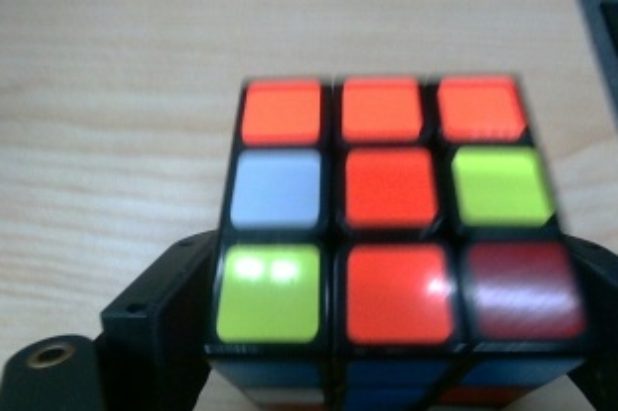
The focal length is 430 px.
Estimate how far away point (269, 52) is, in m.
0.176
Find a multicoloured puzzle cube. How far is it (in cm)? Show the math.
Location: (390, 211)
Opposite edges: (219, 249), (563, 242)
Span in pixels = sqrt((563 - 219)**2 + (249 - 242)**2) = 344 px
True span ~ 4.9 cm
Depth = focal length * true span / span in pixels = 430 * 4.9 / 344 = 6.1 cm
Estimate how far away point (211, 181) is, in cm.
14.4
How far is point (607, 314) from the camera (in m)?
0.068
